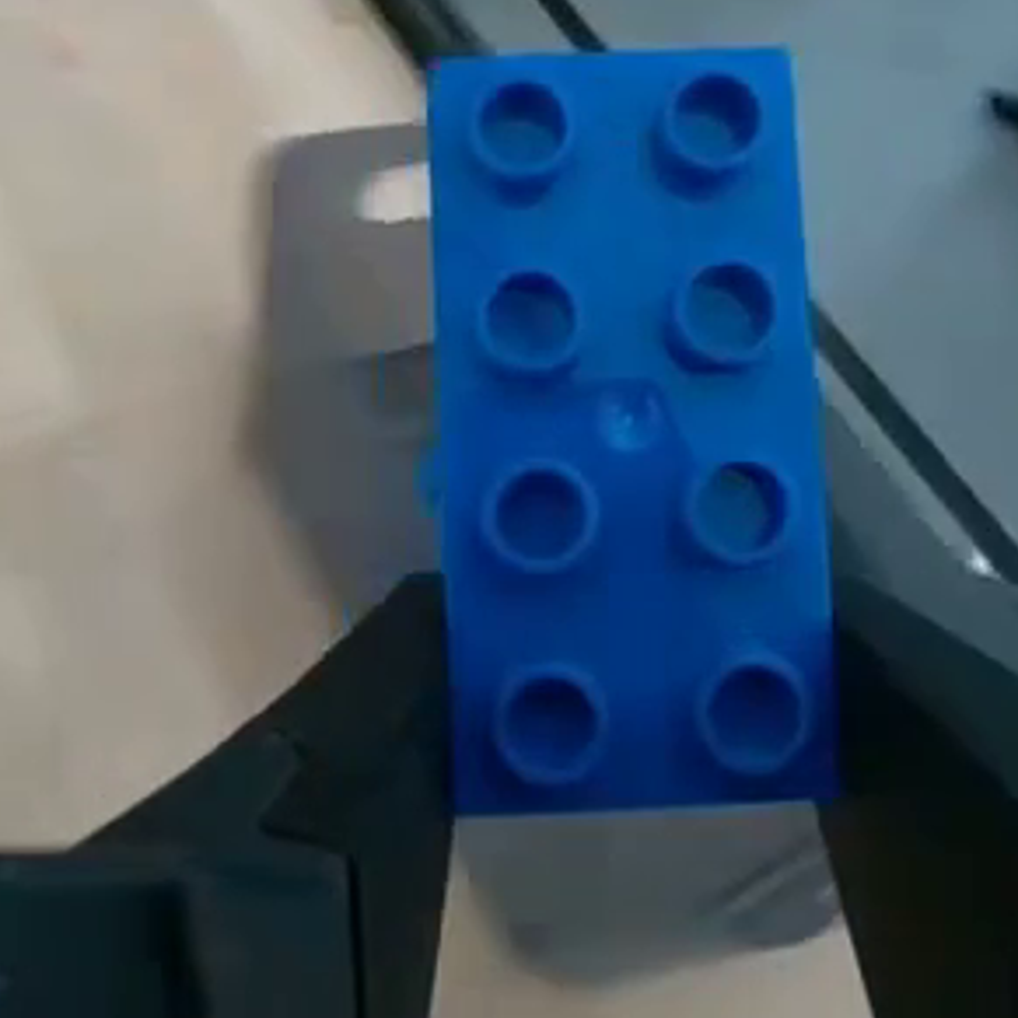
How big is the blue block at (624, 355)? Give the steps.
Real span: about 6.3 cm
Endpoints: (609, 58), (648, 806)
Span in the image = sqrt((648 - 609)^2 + (806 - 58)^2) = 749 px
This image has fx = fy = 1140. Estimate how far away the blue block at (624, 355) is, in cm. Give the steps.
Distance from the camera = focal length * real span / span in the image = 1140 * 6.3 / 749 = 9.6 cm
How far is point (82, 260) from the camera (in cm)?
31.8
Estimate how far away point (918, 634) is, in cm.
8.9
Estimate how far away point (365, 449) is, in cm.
23.5
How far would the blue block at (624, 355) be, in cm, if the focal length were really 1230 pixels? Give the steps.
Distance from the camera = focal length * real span / span in the image = 1230 * 6.3 / 749 = 10.3 cm
